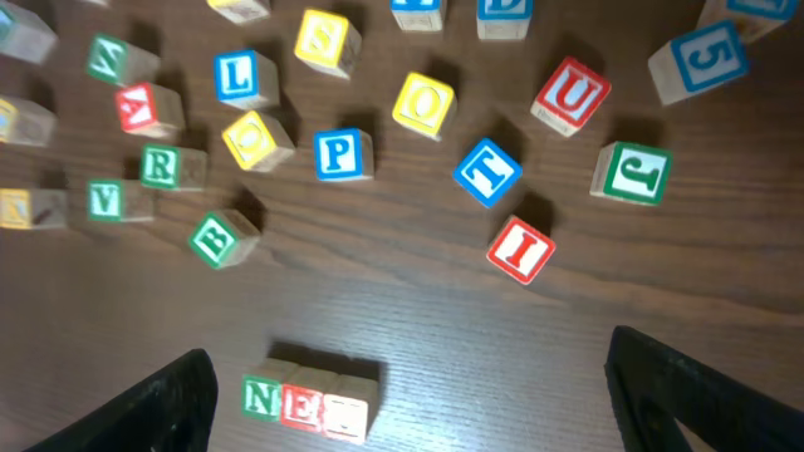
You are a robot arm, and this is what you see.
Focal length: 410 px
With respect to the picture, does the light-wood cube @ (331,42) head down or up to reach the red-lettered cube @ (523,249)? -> Down
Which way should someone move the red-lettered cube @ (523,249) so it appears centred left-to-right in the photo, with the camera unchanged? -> Left
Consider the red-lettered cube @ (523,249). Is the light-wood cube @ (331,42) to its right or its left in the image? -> Left
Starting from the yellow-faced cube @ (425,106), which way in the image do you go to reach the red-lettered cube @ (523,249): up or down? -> Down
